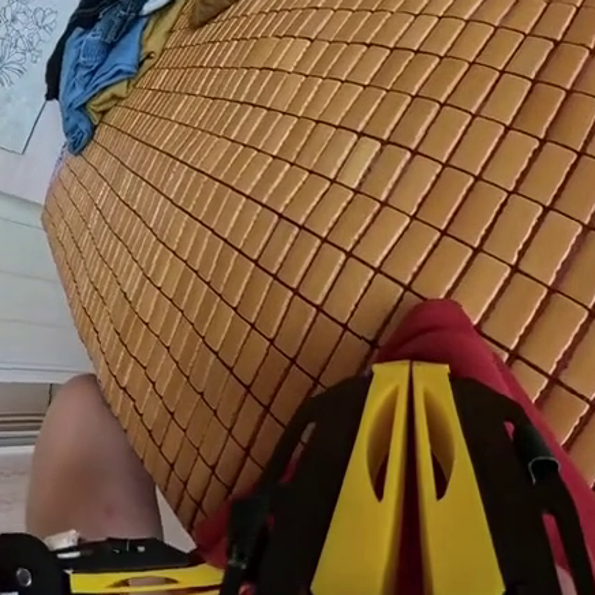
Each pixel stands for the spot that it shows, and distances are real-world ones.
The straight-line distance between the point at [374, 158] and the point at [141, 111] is 48.5 centimetres.
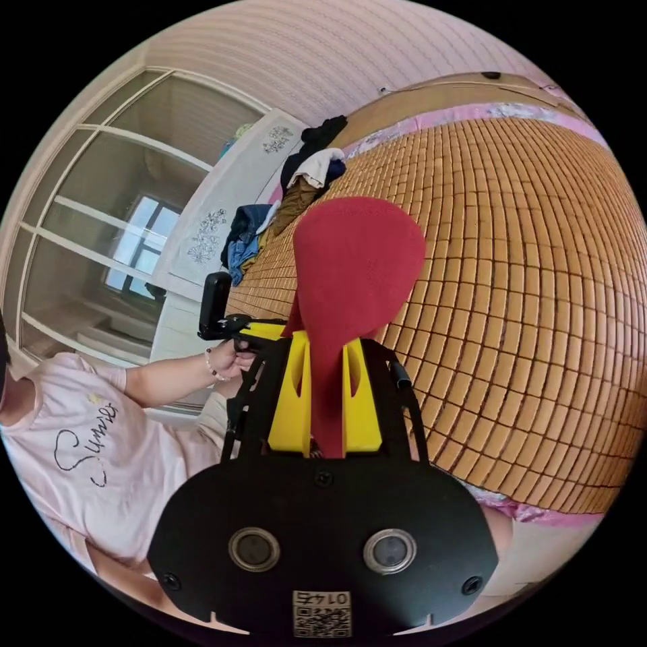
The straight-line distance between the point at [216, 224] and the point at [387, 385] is 144.0 centimetres.
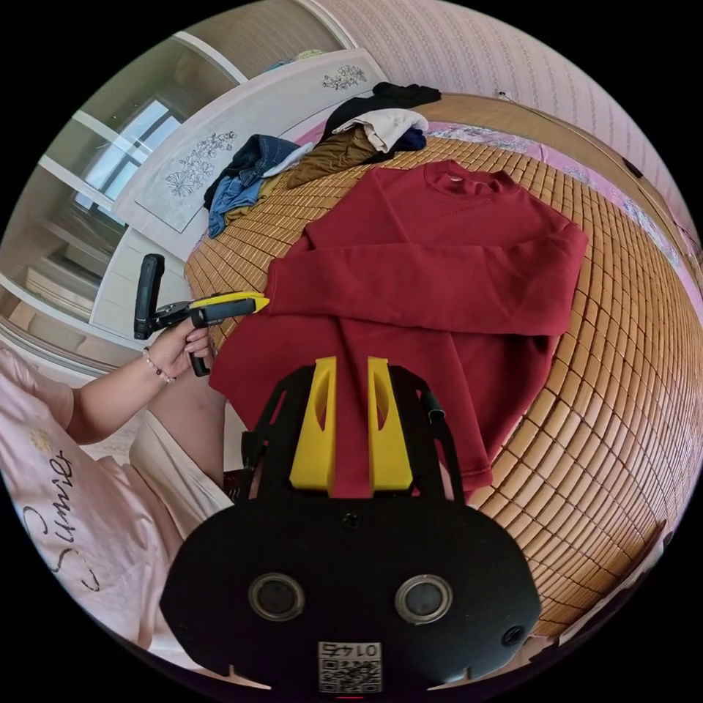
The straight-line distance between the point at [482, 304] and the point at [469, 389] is 10.1 centimetres.
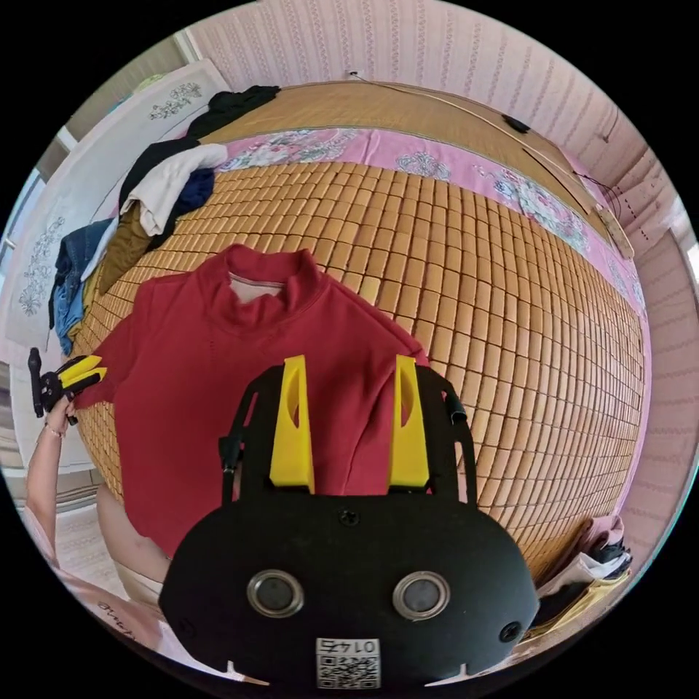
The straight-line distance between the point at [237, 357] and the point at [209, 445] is 11.7 centimetres.
